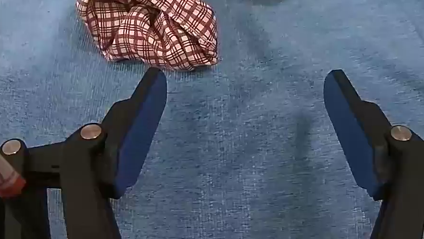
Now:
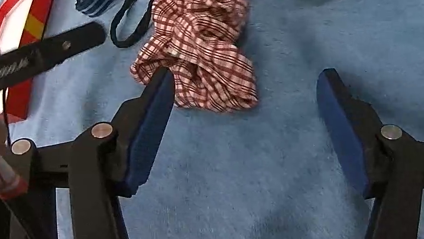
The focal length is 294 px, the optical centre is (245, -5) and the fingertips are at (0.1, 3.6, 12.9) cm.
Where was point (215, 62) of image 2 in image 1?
[191, 14]
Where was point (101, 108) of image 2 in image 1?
[2, 41]
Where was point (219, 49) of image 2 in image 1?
[197, 4]
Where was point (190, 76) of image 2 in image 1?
[150, 24]
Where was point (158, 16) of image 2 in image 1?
out of view
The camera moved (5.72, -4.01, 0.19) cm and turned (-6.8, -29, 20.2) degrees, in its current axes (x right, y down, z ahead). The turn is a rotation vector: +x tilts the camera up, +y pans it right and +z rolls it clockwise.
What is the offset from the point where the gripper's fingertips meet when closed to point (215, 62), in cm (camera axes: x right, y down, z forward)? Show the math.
Match in image 1: (191, 14)
Lens distortion: small
With the camera's turn undone = (191, 14) rotated by (6.8, 29, -20.2) degrees = (345, -30)
Parallax in x = 345 - 215 = 130 px
Pixels from centre = 345 - 245 = 100 px
Depth = (focal length * move right - pixels from centre * move ahead) / parallax = (294 * 5.72 - 100 * 0.19) / 130 = (1681.68 - 19) / 130 = 1662.68 / 130 = 12.8 cm
Right of the camera = (x - centre x) * depth / focal length = (215 - 245) * 12.8 / 294 = -1.3 cm
Down from the camera = (y - centre y) * depth / focal length = (62 - (-5)) * 12.8 / 294 = 2.9 cm
Offset = (right, down, depth) - fingertips = (-1.3, 2.9, 12.8) - (0.1, 3.6, 12.9) = (-1.4, -0.7, -0.1) cm
Between the fingers? yes
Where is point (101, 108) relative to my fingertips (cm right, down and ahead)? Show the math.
Match in image 1: (2, 41)
Lens distortion: too large to triangulate
Estimated depth: about 19.4 cm
Right of the camera: about -11.0 cm
Down from the camera: about 8.6 cm
Offset = (right, down, depth) - fingertips = (-11.0, 8.6, 19.4) - (0.1, 3.6, 12.9) = (-11.1, 5.0, 6.5) cm
Between the fingers? no
